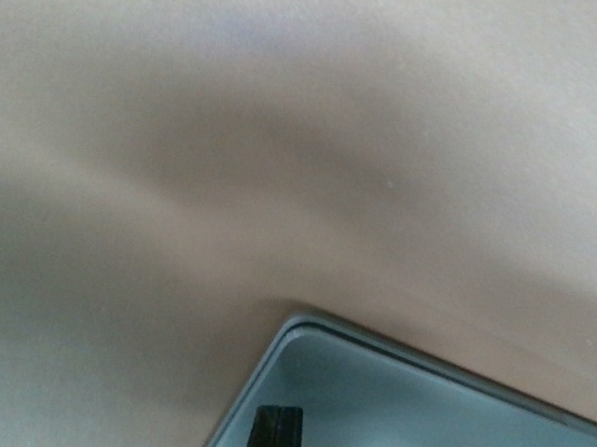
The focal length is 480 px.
need distance point (323, 137) to the lid @ (443, 435) Around 133 millimeters.
Determine the distance from point (396, 82) to point (41, 148). Straight line: 103 millimeters.
Give me the depth of point (56, 235). It's about 152 millimeters away.
Report the depth value at the lid @ (443, 435). Depth: 192 millimeters.
Is point (186, 355) nearer the camera than point (429, 131) is? Answer yes or no. No.
